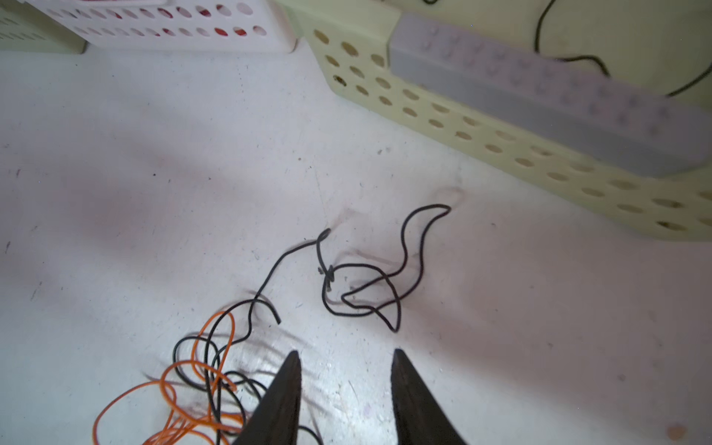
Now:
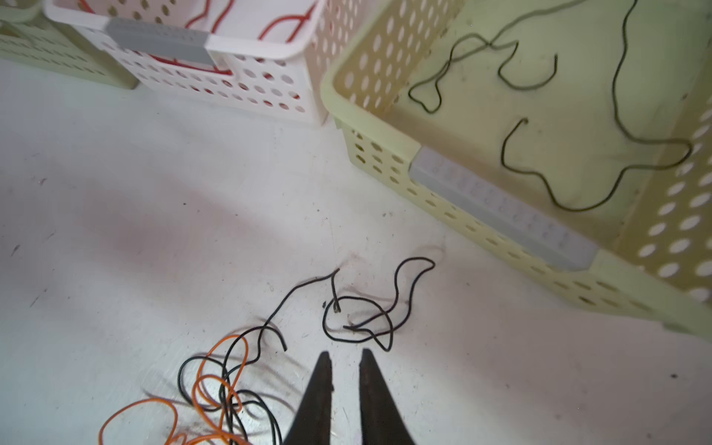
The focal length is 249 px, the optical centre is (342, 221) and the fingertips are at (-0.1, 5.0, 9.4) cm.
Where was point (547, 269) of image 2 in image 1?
[609, 188]
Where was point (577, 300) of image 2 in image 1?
[655, 227]
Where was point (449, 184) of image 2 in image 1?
[450, 64]
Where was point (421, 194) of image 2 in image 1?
[422, 113]
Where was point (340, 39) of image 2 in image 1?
out of view
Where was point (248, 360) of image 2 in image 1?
[237, 338]
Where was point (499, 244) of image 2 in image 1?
[536, 163]
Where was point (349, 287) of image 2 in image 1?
[345, 248]
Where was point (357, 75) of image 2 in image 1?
out of view
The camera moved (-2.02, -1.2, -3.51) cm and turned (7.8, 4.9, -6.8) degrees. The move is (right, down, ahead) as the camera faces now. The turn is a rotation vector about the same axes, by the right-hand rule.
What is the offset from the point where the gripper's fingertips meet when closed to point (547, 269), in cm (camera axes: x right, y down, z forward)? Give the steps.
In image 1: (609, 188)
Lens distortion: small
Corrected for the turn = (609, 188) rotated by (-7.8, -4.9, 6.8) degrees = (567, 251)
Parallax in x = 567 − 547 = 20 px
Pixels from centre = 567 − 342 = 225 px
Depth = (focal length × move right − pixels from centre × move ahead) ÷ parallax = (249 × (-2.02) − 225 × (-3.51)) ÷ 20 = (-502.98 − (-789.75)) ÷ 20 = 286.77 ÷ 20 = 14.3 cm
Right of the camera ≈ 11.8 cm
Down from the camera ≈ 2.6 cm
Offset = (right, down, depth) − fingertips = (11.8, 2.6, 14.3) − (-0.1, 5.0, 9.4) = (11.9, -2.4, 4.9) cm
Is that point where the fingertips would close? no
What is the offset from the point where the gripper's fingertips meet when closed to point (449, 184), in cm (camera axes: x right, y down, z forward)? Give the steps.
In image 1: (450, 64)
Lens distortion: small
Corrected for the turn = (450, 64) rotated by (-7.8, -4.9, 6.8) degrees = (433, 123)
Parallax in y = 123 − 184 = -61 px
Pixels from centre = 123 − 221 = -98 px
Depth = (focal length × move down − pixels from centre × move ahead) ÷ parallax = (249 × (-1.2) − (-98) × (-3.51)) ÷ (-61) = (-298.8 − 343.98) ÷ (-61) = -642.78 ÷ (-61) = 10.5 cm
Right of the camera = (x − centre x) × depth ÷ focal length = (449 − 342) × 10.5 ÷ 249 = 4.5 cm
Down from the camera = (y − centre y) × depth ÷ focal length = (184 − 221) × 10.5 ÷ 249 = -1.6 cm
Offset = (right, down, depth) − fingertips = (4.5, -1.6, 10.5) − (-0.1, 5.0, 9.4) = (4.6, -6.6, 1.1) cm
Is that point where the fingertips would close? no
